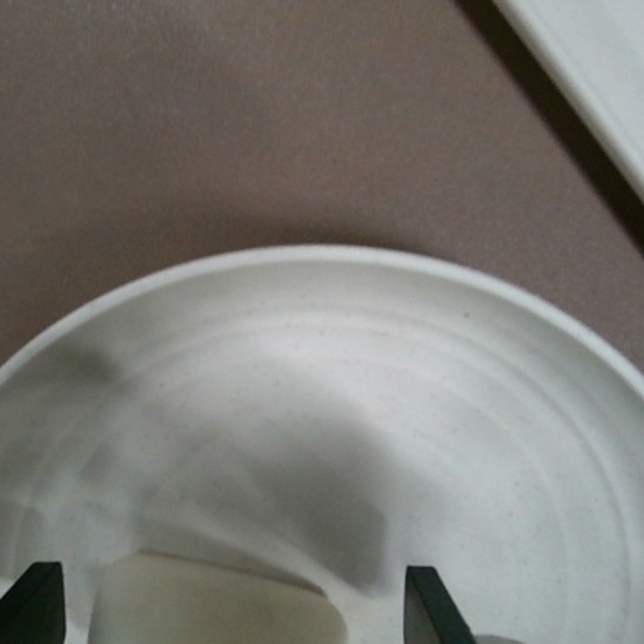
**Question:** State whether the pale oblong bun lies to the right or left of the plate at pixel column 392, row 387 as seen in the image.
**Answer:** left

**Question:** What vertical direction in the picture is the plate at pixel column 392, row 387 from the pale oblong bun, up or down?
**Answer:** up

